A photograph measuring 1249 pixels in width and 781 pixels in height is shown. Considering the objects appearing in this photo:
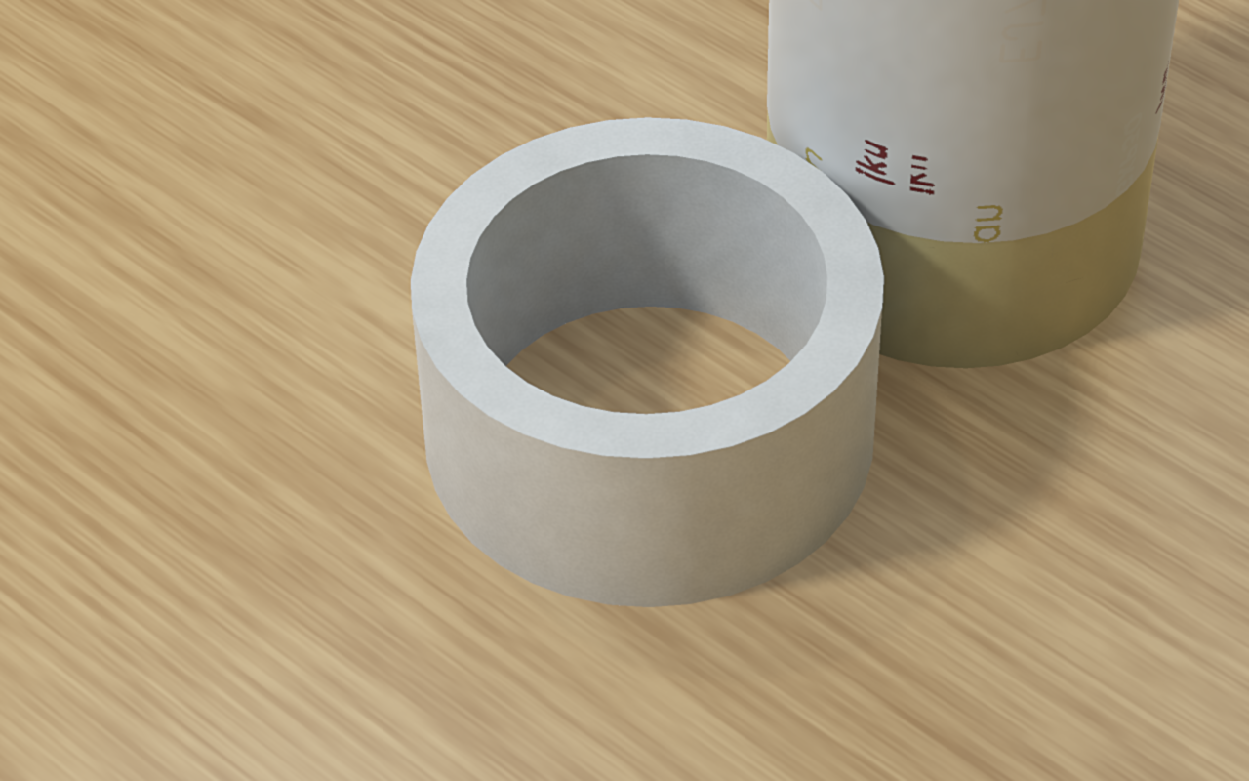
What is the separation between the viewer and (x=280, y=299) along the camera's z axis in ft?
2.387

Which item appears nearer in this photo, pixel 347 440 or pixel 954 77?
pixel 954 77

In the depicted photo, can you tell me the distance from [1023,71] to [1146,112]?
0.151ft

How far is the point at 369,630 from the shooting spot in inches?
26.07

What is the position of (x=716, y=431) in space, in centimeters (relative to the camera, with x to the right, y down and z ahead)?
(1.9, 0.8, 63.4)

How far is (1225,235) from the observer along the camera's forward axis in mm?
736

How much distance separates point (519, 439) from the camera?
63.6 cm

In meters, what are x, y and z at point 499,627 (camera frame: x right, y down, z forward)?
(-0.026, 0.050, 0.662)

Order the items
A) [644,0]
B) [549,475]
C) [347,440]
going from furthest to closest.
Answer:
[644,0] > [347,440] > [549,475]

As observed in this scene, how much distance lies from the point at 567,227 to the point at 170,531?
110 millimetres

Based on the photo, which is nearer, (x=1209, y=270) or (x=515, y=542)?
(x=515, y=542)

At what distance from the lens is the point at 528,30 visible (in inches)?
31.05

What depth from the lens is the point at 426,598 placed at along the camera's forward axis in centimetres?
66.8

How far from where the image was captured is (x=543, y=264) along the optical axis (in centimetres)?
70.2

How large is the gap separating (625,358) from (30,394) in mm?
134

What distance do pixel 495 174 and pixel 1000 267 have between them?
0.367 ft

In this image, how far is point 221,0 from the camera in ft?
2.619

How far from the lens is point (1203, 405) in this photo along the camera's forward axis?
70.0cm

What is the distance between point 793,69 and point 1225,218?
126mm

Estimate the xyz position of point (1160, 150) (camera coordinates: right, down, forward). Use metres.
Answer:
(0.128, -0.057, 0.755)

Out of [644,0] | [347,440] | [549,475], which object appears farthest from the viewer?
[644,0]

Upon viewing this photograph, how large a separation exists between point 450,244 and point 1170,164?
18.8 cm

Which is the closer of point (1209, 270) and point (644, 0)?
point (1209, 270)
